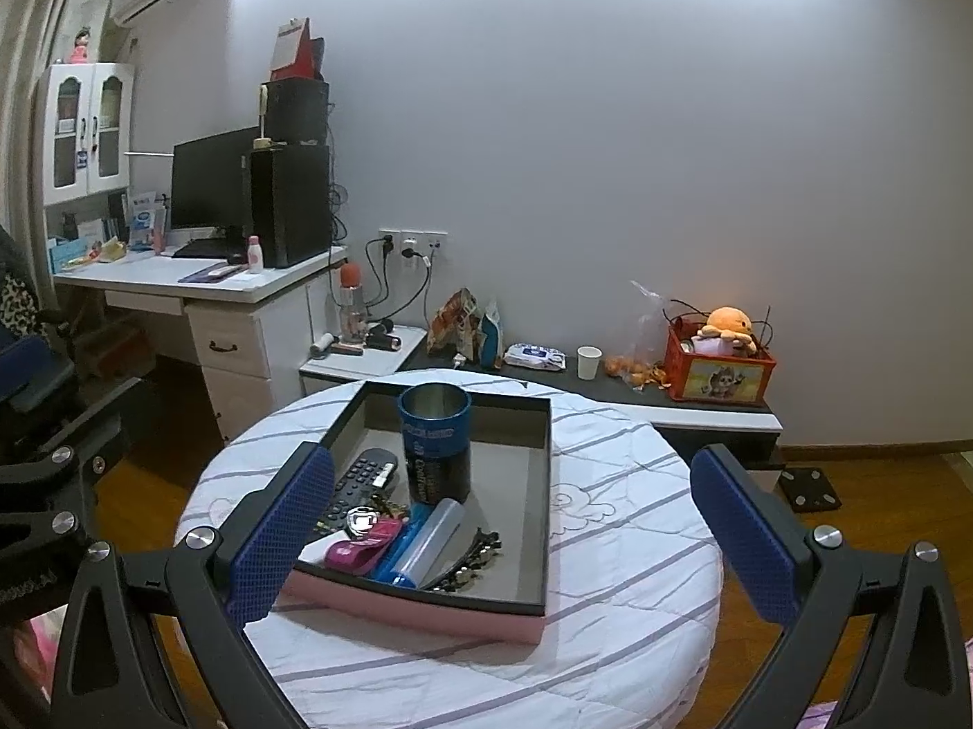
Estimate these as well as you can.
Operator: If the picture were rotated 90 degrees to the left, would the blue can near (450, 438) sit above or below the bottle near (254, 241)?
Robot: Above
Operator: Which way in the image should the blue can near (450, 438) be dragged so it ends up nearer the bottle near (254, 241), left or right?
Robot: Left
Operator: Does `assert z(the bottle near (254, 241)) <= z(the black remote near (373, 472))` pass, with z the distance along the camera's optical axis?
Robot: No
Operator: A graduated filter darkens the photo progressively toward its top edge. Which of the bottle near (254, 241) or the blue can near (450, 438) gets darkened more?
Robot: The bottle
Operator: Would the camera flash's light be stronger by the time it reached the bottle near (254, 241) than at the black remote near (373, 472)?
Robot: No
